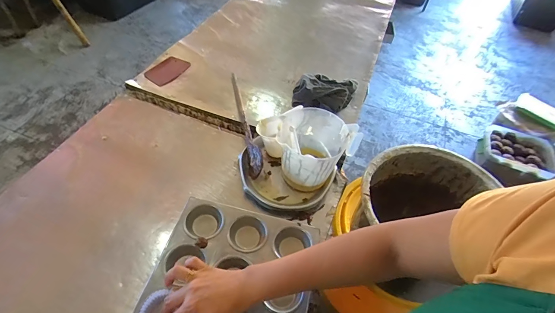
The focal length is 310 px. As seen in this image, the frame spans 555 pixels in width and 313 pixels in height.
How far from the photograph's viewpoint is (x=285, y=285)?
439 mm

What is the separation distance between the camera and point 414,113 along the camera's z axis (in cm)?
224.3

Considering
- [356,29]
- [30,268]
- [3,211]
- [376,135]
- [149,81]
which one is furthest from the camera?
[376,135]

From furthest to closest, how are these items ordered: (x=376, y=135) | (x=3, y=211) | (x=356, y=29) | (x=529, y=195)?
(x=376, y=135)
(x=356, y=29)
(x=3, y=211)
(x=529, y=195)

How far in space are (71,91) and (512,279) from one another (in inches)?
98.38

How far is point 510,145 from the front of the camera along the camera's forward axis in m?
1.874

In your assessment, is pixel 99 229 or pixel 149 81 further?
pixel 149 81

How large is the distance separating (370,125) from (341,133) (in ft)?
5.327

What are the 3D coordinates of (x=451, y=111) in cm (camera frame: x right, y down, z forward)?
(130.1, -33.5, 232.9)

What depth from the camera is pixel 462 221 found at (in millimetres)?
307

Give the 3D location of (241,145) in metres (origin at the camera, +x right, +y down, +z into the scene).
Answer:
(-0.082, -0.024, 0.710)

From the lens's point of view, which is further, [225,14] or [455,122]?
[455,122]

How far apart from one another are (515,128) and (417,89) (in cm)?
71.3

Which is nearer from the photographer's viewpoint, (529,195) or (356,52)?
(529,195)

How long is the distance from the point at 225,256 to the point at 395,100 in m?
2.118

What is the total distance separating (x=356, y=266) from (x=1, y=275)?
574mm

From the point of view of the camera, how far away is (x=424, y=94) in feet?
7.922

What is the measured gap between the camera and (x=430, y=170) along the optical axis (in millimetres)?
841

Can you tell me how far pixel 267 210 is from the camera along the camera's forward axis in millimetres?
627

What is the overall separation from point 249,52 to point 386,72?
1.874 meters

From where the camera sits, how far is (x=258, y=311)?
19.33 inches

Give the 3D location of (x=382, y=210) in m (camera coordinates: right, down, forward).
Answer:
(0.312, 0.161, 0.924)

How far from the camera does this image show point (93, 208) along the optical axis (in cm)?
61.2
